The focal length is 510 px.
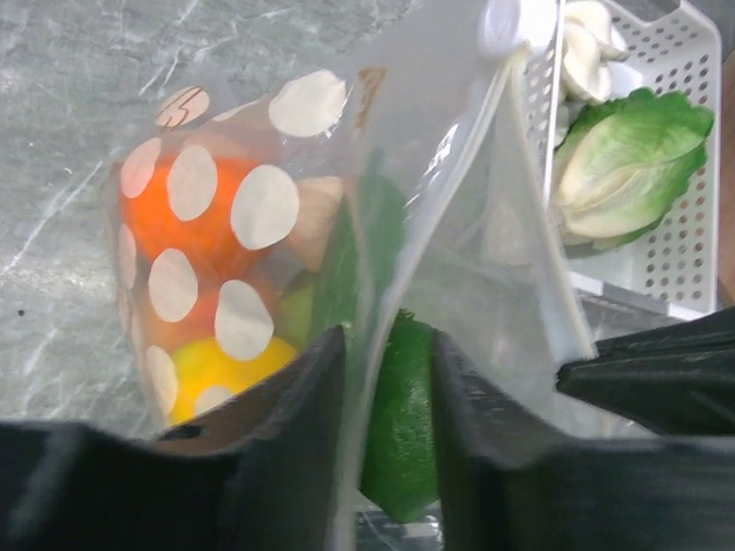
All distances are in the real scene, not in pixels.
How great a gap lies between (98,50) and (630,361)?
1.099ft

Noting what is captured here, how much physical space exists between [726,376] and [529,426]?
0.08 metres

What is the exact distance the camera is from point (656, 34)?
0.48m

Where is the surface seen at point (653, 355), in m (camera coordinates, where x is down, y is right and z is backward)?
(0.023, 0.082, -0.140)

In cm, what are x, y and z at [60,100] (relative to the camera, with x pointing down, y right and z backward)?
(-10.0, -17.5, -30.6)

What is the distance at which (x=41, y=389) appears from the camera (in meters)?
0.29

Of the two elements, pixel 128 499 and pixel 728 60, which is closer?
pixel 128 499

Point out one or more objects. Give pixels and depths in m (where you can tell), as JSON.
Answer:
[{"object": "leafy green lettuce", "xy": [624, 158], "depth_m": 0.380}, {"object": "white slotted plastic basket", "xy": [683, 229], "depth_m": 0.454}, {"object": "white mushroom", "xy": [588, 46], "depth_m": 0.403}, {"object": "yellow lemon", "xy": [205, 365]}, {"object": "round orange fruit", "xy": [176, 218]}]

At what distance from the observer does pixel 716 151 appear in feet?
1.46

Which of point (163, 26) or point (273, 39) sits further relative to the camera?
point (273, 39)

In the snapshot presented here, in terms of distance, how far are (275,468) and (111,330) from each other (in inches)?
10.67

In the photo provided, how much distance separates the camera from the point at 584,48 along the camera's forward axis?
40.3 cm

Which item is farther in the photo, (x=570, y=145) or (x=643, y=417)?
(x=570, y=145)

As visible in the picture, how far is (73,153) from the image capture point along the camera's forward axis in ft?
1.00

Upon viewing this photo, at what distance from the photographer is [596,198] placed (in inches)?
14.87

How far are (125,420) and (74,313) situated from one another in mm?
67

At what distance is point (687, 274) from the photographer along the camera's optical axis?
17.41 inches

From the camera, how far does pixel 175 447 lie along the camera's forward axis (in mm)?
67
